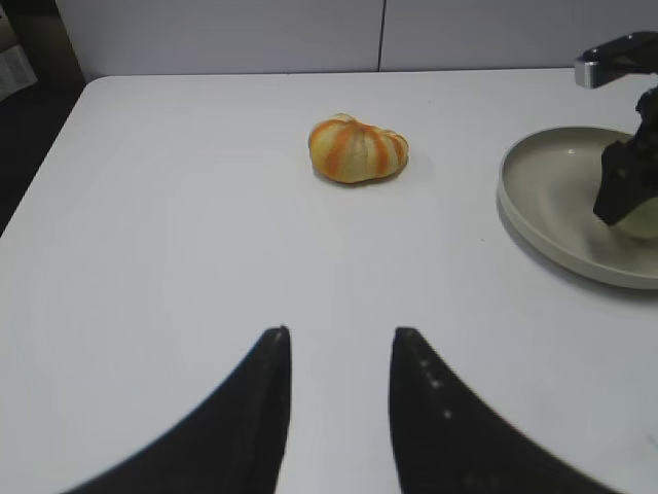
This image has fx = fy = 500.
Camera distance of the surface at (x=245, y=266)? That's 17.0in.
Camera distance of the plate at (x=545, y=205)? That's 18.2in.
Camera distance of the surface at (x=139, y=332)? That's 15.3in.
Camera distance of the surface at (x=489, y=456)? That's 2.8in.
